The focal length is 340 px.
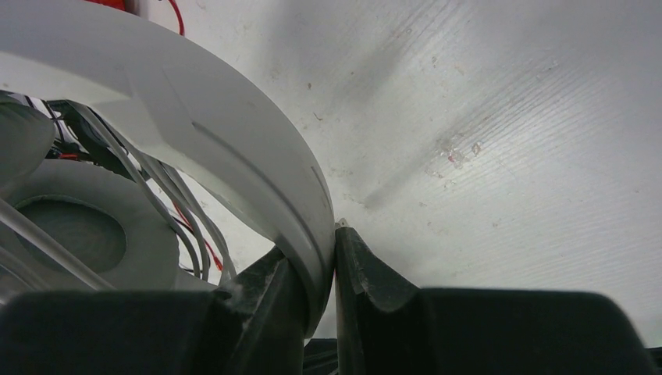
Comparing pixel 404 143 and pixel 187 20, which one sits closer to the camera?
pixel 404 143

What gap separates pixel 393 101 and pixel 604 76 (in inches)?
5.04

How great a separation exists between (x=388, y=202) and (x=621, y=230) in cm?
16.9

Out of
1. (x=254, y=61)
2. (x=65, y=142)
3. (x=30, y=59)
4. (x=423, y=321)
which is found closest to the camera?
(x=423, y=321)

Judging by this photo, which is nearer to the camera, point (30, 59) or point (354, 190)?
point (30, 59)

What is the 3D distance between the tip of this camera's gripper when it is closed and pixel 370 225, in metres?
0.199

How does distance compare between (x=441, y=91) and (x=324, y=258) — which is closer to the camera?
(x=324, y=258)

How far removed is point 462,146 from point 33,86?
244 mm

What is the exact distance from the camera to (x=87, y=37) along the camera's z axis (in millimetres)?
74

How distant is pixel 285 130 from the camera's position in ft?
0.347

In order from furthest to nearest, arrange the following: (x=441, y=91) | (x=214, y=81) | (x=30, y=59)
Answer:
(x=441, y=91)
(x=214, y=81)
(x=30, y=59)

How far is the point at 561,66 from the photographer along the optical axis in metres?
0.197

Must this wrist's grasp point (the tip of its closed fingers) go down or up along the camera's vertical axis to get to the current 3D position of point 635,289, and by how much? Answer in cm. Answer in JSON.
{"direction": "down", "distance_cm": 5.7}

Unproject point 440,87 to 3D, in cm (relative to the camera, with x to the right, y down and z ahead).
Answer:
(7.9, -6.9, 23.7)

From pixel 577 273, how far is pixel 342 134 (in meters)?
0.217

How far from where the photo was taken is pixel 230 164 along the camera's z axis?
0.080 m

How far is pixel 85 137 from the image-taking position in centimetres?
52.7

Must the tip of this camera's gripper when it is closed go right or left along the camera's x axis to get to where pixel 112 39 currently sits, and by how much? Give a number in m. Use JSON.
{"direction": "left", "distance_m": 0.047}

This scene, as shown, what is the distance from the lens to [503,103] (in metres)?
0.222

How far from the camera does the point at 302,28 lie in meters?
0.264

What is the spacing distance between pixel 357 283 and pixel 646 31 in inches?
8.21

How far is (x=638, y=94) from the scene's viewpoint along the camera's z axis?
18.6 cm

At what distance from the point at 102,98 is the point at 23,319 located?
5.5cm

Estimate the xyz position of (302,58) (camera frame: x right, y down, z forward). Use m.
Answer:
(-0.021, -0.105, 0.278)

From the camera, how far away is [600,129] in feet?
0.668

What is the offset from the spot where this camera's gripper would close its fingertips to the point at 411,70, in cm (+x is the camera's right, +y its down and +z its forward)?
(6.2, -10.1, 9.1)

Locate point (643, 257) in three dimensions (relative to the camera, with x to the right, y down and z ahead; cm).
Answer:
(21.7, 4.9, 23.1)
